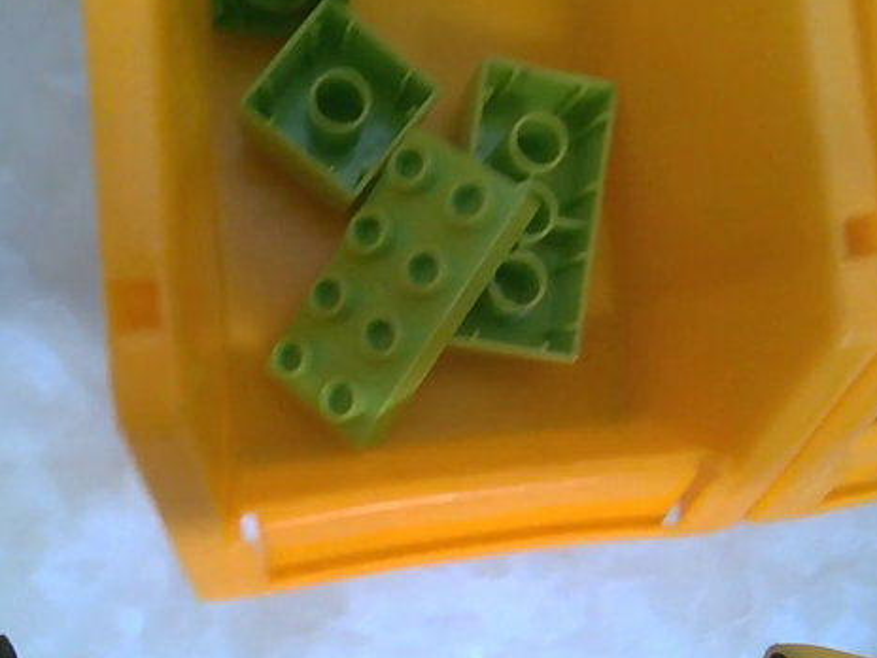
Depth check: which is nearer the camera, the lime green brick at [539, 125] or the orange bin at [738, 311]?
the orange bin

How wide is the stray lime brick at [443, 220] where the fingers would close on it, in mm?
29 millimeters

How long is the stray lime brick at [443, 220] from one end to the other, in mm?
61 millimeters

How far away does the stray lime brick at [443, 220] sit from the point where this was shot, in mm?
152 millimeters

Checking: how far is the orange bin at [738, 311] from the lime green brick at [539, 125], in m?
0.062 meters

